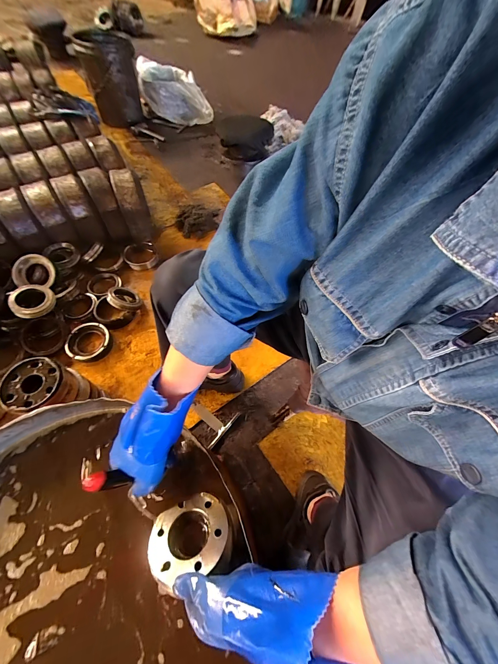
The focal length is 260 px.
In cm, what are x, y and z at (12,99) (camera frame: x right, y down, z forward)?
(-95.7, -94.3, 104.0)

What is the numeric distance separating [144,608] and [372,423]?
41.0cm

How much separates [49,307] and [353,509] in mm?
923

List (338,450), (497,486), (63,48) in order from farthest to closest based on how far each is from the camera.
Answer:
(63,48)
(338,450)
(497,486)

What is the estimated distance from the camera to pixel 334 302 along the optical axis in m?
0.238

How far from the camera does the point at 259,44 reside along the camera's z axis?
1.115 metres

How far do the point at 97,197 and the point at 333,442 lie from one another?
106.8 cm

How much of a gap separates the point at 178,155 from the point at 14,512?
1235 mm

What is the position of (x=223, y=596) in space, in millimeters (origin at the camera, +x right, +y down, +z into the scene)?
(-29, 300, 291)

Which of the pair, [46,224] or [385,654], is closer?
[385,654]

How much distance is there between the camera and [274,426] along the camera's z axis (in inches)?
29.98

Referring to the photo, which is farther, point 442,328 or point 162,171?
point 162,171

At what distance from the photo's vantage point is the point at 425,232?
0.177 meters

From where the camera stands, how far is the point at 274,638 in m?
0.236

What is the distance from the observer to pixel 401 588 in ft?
0.777

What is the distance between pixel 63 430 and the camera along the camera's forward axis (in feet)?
1.520

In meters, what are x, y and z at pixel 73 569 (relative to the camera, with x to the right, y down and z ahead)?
(-0.255, 0.346, 0.373)

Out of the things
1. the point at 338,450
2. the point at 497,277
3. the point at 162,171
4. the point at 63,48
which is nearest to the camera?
the point at 497,277

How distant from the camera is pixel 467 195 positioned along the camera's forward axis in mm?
157

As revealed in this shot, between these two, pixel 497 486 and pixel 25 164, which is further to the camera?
pixel 25 164

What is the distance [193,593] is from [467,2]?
537 mm

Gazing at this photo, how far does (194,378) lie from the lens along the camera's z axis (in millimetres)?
334

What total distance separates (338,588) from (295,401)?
36.9 cm
